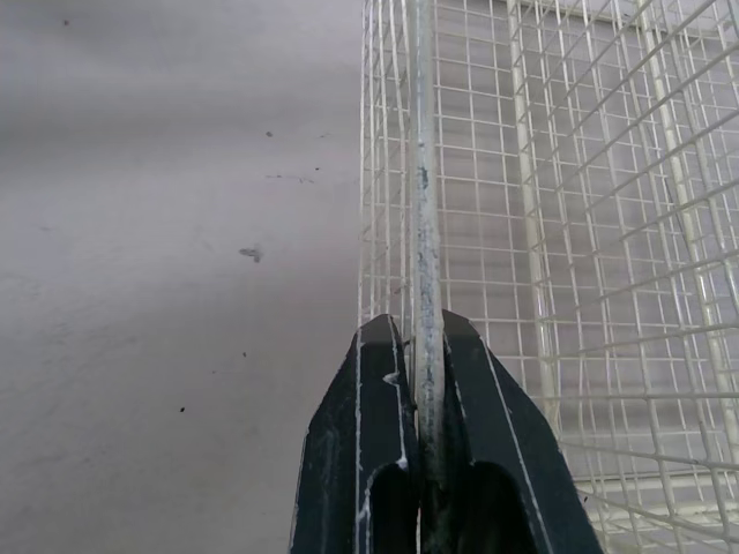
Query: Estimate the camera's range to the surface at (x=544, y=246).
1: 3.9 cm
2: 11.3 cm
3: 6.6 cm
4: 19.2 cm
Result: 4
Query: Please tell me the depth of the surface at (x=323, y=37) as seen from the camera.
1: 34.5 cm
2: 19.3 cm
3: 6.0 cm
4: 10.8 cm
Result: 2
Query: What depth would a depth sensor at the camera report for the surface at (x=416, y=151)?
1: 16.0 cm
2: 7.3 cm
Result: 2
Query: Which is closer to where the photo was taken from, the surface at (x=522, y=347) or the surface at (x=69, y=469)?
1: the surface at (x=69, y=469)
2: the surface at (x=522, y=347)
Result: 1
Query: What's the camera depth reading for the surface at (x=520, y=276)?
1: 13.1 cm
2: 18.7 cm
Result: 2
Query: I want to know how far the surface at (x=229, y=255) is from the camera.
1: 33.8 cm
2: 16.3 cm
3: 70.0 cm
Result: 2
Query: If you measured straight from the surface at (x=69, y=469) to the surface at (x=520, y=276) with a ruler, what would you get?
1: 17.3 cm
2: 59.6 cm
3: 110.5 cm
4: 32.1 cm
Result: 1
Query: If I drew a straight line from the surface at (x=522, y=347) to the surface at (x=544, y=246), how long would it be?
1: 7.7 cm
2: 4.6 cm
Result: 2
